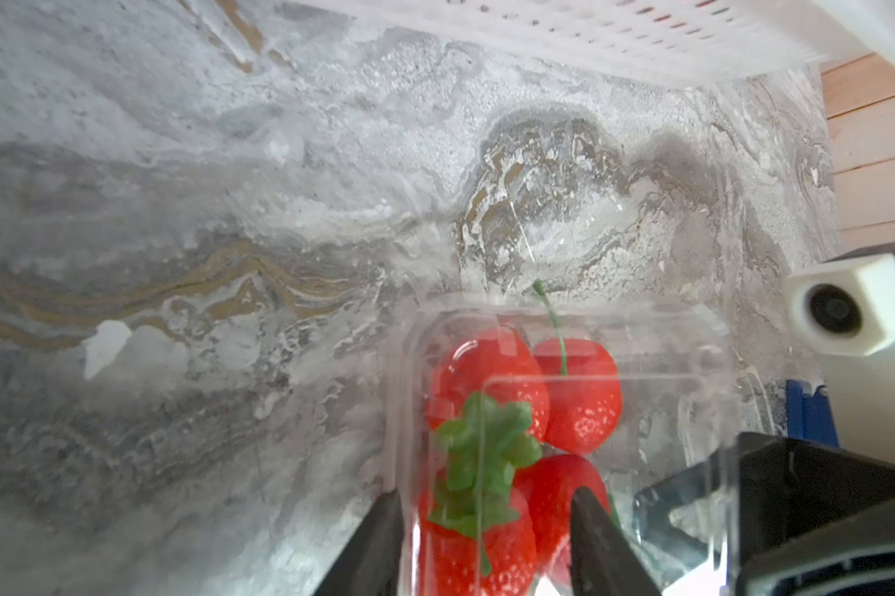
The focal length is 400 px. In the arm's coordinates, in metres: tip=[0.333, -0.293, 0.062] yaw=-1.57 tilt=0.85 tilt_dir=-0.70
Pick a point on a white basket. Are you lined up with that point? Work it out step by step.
White basket: pixel (676, 1)
Spot straight below the gripper: (404, 460)
Error right in the image ≈ 0.050 m
Error up in the image ≈ 0.131 m
Image right, in the arm's axes = (cos(yaw), sin(yaw)) = (cos(-1.57), sin(-1.57)) = (0.001, -1.000)
Image up, in the arm's axes = (-sin(yaw), cos(yaw)) = (1.000, 0.001)
Move = error right · image right + error up · image up = 0.050 · (0.001, -1.000) + 0.131 · (1.000, 0.001) = (0.131, -0.050) m
New position = tip + move = (0.333, -0.293) + (0.131, -0.050) = (0.464, -0.343) m
Distance to move = √(0.131² + (-0.050)²) = 0.140 m
Lined up (within 0.02 m)? 0.140 ≥ 0.02, so no
